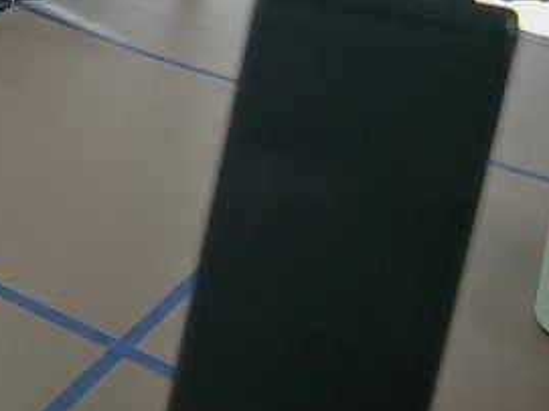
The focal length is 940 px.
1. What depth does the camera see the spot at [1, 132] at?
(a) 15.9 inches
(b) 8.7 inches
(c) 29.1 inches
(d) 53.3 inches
c
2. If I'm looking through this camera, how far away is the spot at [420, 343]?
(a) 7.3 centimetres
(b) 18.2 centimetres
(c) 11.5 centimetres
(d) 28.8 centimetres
c
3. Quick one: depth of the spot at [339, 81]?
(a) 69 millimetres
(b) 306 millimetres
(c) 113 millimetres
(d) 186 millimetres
c
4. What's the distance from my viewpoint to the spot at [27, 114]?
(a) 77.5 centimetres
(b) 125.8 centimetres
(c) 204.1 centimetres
a
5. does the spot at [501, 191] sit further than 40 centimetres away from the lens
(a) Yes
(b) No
a
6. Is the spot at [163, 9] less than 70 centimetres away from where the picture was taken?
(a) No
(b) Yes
a
